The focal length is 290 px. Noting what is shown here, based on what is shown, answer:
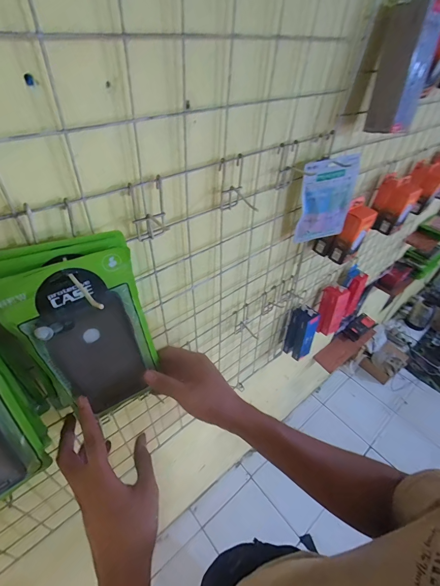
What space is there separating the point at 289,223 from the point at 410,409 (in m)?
1.72

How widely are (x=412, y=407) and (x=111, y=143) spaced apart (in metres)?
2.07

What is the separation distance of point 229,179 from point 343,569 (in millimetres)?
431

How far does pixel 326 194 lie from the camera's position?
1.604 feet

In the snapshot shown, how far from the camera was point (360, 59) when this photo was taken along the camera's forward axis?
0.42 meters

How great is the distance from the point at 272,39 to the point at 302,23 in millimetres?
49

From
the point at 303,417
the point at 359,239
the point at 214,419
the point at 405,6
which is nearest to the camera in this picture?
the point at 214,419

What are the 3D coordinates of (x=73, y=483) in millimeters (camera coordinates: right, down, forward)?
(-152, 197, 305)

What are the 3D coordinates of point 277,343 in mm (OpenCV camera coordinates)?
(162, 142, 835)

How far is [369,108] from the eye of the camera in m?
0.47

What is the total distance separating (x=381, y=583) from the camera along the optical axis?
0.23 m

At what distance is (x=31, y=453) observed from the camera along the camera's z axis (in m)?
0.28

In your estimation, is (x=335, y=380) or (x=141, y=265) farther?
(x=335, y=380)

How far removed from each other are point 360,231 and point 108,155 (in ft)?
1.59

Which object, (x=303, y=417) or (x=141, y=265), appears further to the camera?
(x=303, y=417)

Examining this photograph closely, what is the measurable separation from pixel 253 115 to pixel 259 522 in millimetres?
1435

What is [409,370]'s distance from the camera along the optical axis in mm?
1923

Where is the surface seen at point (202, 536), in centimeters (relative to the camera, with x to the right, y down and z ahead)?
(-7.0, 96.9, 117.0)

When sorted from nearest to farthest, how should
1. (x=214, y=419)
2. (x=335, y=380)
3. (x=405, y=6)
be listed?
(x=214, y=419), (x=405, y=6), (x=335, y=380)

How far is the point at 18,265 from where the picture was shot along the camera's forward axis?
0.800ft

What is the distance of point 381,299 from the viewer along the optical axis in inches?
76.24

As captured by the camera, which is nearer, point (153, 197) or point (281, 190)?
point (153, 197)

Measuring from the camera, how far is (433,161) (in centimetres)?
89.4
